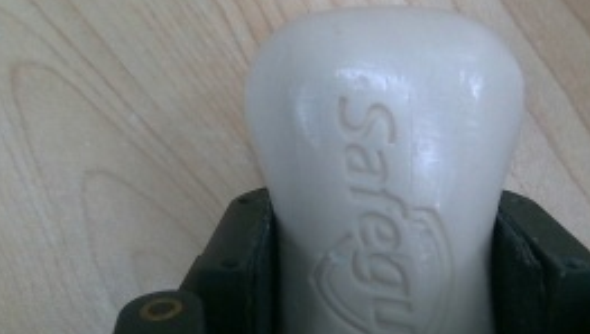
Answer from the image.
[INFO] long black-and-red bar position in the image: not in frame
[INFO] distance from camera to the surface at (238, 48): 113 millimetres
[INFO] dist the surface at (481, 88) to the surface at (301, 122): 27 millimetres
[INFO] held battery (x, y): not found
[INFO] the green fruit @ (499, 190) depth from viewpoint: not visible
